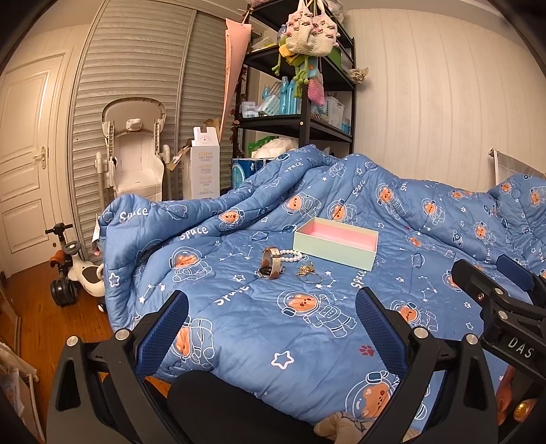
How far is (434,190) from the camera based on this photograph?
63.8 cm

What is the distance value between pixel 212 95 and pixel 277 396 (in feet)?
6.774

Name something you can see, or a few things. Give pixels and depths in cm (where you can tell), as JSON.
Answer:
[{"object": "pearl bracelet", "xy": [291, 255]}, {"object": "ride-on toy", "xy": [75, 270]}, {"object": "white high chair", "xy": [134, 153], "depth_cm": 117.2}, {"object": "tall carton", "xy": [204, 164], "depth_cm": 74.3}, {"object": "watch", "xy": [270, 262]}, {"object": "charm", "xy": [309, 271], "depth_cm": 43.0}]

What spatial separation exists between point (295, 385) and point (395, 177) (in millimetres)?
807

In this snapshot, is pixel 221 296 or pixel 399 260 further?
pixel 399 260

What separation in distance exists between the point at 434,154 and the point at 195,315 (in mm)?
1667

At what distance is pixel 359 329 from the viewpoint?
0.871 ft

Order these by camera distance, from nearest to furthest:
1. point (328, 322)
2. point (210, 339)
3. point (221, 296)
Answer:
1. point (210, 339)
2. point (328, 322)
3. point (221, 296)

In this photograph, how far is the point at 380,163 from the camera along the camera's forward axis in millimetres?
1403

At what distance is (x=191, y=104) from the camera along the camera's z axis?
1.454 metres

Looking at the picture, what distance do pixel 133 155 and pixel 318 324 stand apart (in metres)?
1.517

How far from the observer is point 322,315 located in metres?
0.296

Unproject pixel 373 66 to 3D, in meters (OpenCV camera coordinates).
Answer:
(0.810, -1.316, 1.149)

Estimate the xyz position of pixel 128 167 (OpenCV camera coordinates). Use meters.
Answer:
(-0.996, -0.431, 1.156)

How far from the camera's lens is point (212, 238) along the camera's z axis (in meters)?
0.501

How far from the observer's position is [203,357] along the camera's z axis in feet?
0.768

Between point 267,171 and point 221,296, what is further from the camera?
point 267,171

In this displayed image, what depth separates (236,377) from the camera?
21.2cm
